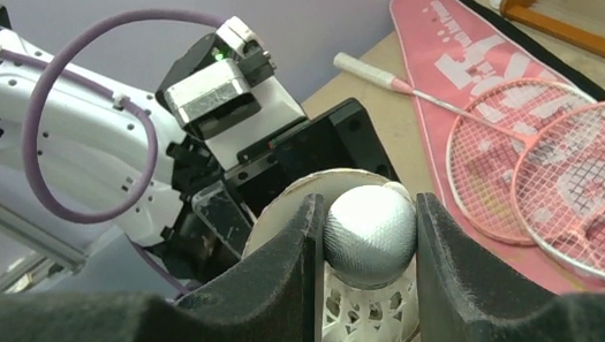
Check whether the spot at (577, 61) lies at a greater depth than the spot at (416, 215).

yes

I'd like to know how much farther the spot at (247, 19) is than the spot at (583, 29) from where the camera is. (Unit: inches)

7.6in

Along the viewing direction, how far away is the spot at (549, 55)? (Unit: inches)

24.6in

The spot at (246, 214) is less than 6in from camera, true?

no

How far is the white shuttlecock @ (369, 234) away from the spot at (246, 214)? (Unit: inches)

7.7in

What depth does the camera see the white shuttlecock @ (369, 234) at? (Unit: inches)

4.7in

